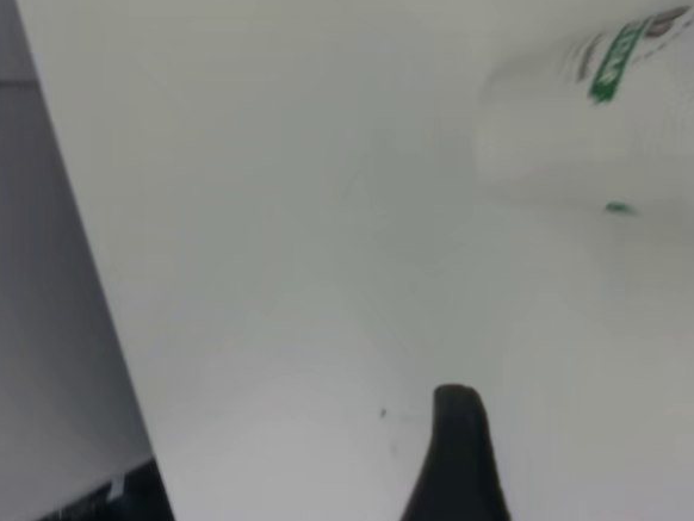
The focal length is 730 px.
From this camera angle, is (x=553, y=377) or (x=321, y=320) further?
(x=321, y=320)

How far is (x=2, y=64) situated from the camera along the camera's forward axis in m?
0.625

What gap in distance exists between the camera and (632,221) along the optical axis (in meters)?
0.336

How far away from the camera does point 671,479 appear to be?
0.345 meters

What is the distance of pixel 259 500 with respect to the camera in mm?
510

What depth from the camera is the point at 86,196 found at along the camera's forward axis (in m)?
0.558

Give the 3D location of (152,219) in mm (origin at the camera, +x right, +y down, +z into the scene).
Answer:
(-137, -29, 522)

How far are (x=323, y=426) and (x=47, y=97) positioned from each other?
1.070 feet

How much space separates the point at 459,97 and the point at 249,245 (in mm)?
173

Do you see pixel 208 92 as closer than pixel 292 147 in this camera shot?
No

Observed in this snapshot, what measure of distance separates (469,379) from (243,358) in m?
0.167

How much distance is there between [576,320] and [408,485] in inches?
11.25

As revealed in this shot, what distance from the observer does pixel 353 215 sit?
42.3 centimetres

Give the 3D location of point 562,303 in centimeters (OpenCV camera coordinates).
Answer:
(10.7, 2.1, 36.1)

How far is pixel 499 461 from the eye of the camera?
396 mm

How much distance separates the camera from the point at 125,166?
0.527 m

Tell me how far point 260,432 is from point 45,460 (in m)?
0.175

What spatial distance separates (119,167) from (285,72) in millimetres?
165

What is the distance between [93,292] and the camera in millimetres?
643

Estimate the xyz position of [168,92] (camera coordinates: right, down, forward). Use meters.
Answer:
(-0.118, -0.111, 0.490)

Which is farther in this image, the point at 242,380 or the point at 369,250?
the point at 242,380

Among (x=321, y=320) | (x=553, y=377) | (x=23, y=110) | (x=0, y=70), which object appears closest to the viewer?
(x=553, y=377)

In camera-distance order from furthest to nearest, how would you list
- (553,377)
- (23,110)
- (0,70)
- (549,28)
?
(23,110) → (0,70) → (553,377) → (549,28)
